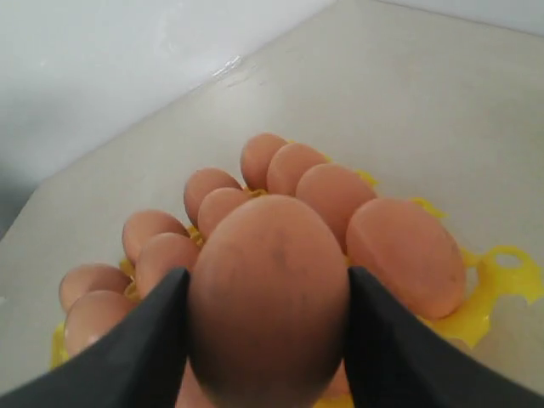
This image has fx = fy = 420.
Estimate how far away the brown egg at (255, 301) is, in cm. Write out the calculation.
Real size ≈ 3.8 cm
Edges: (188, 301), (348, 301)
Apparent size = 348 − 188 = 160 px
Depth = focal length × real size ÷ apparent size = 420 × 3.8 ÷ 160 = 10.0 cm
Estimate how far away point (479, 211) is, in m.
0.24
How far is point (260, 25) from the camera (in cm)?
76.0
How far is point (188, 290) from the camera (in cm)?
10.7
